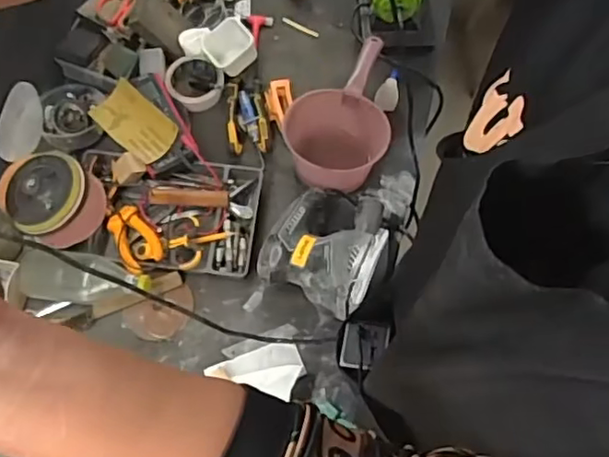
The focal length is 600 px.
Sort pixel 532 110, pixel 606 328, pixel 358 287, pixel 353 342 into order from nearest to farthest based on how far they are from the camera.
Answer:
pixel 606 328 → pixel 532 110 → pixel 353 342 → pixel 358 287

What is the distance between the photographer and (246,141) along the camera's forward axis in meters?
0.934

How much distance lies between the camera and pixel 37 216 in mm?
799

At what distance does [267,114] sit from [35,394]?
713 millimetres

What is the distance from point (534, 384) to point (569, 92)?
13.6cm

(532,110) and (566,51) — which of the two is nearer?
(566,51)

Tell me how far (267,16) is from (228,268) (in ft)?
1.503

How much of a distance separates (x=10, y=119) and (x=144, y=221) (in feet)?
0.881

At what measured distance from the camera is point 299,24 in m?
1.023

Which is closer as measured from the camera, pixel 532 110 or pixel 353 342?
pixel 532 110

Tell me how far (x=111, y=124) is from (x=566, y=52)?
2.358ft

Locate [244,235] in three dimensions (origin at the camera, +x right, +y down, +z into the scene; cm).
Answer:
(-8.7, 1.0, 85.6)

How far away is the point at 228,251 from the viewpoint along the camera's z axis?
2.742ft

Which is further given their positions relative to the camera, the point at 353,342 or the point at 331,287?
the point at 331,287

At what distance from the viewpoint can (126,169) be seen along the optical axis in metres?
0.850

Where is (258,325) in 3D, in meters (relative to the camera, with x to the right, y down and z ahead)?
(-0.064, 0.134, 0.818)

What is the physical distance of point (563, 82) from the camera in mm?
289

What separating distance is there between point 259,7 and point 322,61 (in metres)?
0.139

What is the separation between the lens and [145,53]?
954 millimetres

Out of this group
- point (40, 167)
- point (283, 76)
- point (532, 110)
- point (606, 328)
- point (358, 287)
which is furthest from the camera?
point (283, 76)

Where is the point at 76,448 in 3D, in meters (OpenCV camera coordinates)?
(-0.112, 0.109, 0.288)

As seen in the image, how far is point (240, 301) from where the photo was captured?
83.3cm

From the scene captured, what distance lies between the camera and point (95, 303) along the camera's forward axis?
0.800m
